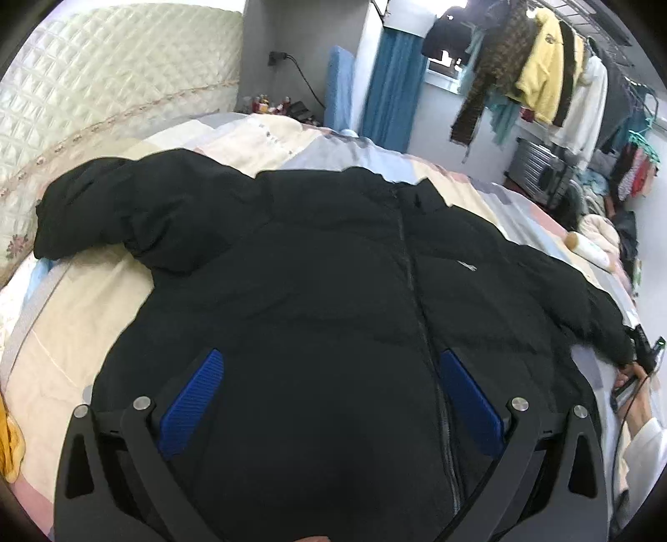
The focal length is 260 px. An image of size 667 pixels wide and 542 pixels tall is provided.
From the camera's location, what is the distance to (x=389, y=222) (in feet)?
1.172

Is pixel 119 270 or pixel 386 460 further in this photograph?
pixel 119 270

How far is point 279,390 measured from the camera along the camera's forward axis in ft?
0.581

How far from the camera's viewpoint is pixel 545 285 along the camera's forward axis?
0.325 meters

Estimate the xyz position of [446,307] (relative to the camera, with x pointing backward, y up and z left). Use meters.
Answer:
(-0.266, -0.037, -0.130)

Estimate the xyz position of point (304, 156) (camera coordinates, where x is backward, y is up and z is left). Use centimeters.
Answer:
(-65.6, 32.5, 7.2)

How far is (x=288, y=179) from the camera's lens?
1.233ft

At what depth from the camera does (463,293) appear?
0.277 metres

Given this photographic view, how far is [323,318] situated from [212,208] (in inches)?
6.98

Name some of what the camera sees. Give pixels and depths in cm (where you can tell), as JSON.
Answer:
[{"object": "black puffer jacket", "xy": [334, 271], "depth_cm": 26.9}, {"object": "patchwork bedspread", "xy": [104, 334]}]

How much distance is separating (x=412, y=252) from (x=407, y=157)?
2.142 ft

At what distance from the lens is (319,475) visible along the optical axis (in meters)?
0.129

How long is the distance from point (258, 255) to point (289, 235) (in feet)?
0.164

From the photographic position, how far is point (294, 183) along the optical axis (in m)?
0.374

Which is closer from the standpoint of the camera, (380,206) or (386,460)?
(386,460)

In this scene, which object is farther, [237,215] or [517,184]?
[517,184]

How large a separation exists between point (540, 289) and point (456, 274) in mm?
190

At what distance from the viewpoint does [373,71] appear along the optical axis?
1499 mm
